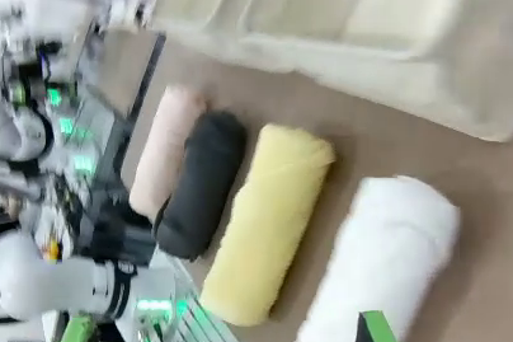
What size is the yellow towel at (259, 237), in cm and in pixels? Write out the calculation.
Actual size ≈ 21.1 cm
Opposite edges: (226, 321), (303, 131)
Size in pixels = √((303 − 226)² + (321 − 131)²) = 205 px
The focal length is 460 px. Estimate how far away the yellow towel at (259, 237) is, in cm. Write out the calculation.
Depth = focal length × actual size ÷ size in pixels = 460 × 21.1 ÷ 205 = 47.3 cm
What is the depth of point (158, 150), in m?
0.732
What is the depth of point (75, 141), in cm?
251.8
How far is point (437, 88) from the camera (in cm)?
26.9
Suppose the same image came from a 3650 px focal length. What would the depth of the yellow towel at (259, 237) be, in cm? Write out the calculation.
Depth = focal length × actual size ÷ size in pixels = 3650 × 21.1 ÷ 205 = 375.7 cm
